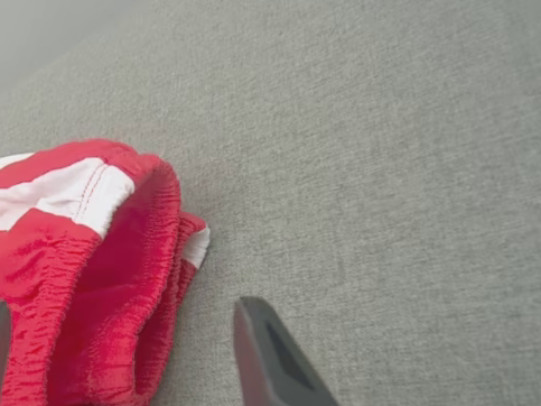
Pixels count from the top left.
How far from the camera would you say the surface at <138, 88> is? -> It's roughly 32.1 centimetres from the lens.
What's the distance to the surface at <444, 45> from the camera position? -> Roughly 23.5 centimetres.
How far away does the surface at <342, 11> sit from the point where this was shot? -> I'd estimate 27.3 centimetres.
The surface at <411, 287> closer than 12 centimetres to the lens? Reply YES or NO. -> NO
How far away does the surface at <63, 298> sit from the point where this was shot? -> The camera is 17.8 centimetres from the surface at <63, 298>.
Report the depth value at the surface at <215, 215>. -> The camera is 24.0 centimetres from the surface at <215, 215>.
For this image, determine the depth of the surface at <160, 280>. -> It's 20.6 centimetres away.
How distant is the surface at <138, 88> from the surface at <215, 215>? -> Around 12.1 centimetres.
